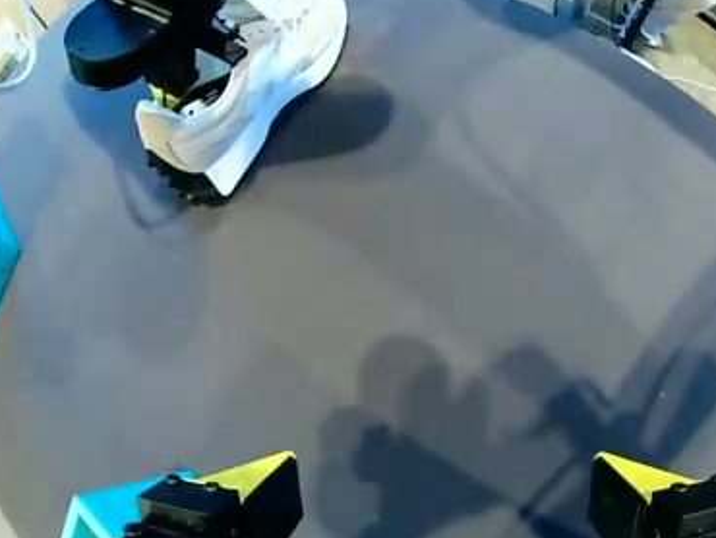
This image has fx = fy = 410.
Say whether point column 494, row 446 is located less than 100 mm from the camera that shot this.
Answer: no
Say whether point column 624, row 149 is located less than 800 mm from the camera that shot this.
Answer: yes
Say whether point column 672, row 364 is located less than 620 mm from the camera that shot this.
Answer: yes
